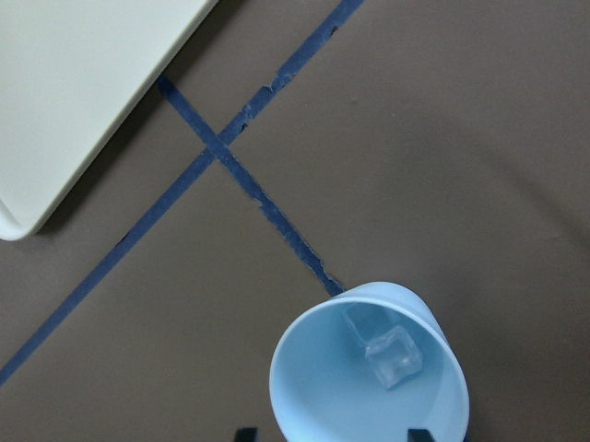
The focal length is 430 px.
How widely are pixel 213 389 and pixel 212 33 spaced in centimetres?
22.6

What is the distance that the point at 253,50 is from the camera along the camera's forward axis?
0.253 m

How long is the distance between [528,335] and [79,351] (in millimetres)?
295

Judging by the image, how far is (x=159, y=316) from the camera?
288mm

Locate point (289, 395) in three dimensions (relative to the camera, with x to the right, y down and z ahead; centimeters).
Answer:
(-0.3, 7.6, 18.3)

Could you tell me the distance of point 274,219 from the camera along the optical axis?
0.257 metres

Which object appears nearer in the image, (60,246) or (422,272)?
(422,272)

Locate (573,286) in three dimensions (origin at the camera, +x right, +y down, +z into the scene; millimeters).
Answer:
(138, 33, 211)

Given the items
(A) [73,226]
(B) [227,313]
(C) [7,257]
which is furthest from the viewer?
(C) [7,257]

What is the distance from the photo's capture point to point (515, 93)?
0.213 meters

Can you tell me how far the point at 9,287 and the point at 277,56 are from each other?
26.9 cm

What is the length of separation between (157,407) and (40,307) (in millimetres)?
119

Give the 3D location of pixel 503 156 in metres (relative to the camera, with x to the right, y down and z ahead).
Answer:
(0.105, -0.032, 0.216)

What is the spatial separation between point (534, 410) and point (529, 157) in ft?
0.427

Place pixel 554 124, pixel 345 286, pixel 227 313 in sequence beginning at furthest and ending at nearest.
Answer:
pixel 227 313
pixel 345 286
pixel 554 124

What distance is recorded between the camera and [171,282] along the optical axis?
0.283 meters

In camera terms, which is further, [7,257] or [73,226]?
[7,257]

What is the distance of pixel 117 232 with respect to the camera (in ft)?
0.962

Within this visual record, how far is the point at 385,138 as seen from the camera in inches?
9.20

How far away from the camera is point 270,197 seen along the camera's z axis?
0.843ft

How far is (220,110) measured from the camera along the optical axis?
0.263 m

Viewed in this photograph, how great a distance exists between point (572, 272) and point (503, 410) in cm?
8.1
